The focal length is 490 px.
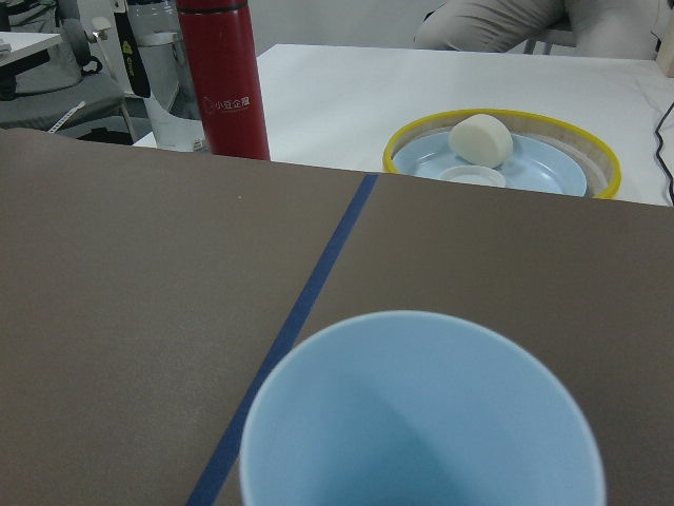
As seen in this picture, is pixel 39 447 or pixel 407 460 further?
pixel 39 447

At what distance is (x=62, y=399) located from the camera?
0.719 ft

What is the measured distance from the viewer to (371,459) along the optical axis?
0.513 feet

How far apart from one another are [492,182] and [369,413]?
14.92 inches

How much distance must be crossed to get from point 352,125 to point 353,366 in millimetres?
592

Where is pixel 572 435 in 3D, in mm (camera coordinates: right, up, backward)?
(55, -42, -115)

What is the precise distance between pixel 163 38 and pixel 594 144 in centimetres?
44.7

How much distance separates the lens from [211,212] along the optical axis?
337mm

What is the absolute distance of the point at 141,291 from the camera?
10.82 inches

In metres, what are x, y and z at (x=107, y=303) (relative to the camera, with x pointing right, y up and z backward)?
(-0.126, -0.026, -0.268)

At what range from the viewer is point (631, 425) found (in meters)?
0.20

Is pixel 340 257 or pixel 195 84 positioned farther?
pixel 195 84

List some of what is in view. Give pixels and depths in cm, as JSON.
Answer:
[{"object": "red bottle", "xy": [223, 79], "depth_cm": 44.5}, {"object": "yellow-rimmed bowl", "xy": [603, 167], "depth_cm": 46.4}]

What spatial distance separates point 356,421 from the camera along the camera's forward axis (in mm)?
145

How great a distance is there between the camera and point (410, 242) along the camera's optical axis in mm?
300

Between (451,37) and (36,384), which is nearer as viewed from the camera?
(36,384)

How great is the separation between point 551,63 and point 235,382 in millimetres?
866

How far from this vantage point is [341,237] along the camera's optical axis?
30.8 centimetres
